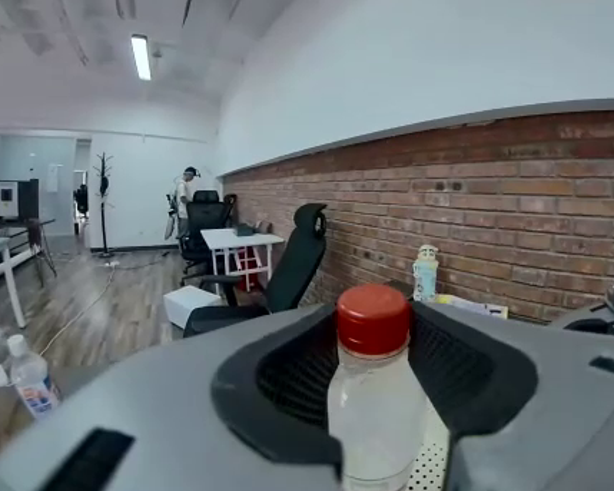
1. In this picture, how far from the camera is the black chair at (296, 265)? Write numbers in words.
one hundred seventeen centimetres
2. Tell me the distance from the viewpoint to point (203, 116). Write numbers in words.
three hundred ninety-five centimetres
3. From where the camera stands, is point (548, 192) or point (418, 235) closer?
point (548, 192)
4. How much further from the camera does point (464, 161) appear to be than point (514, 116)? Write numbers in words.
twenty-two centimetres
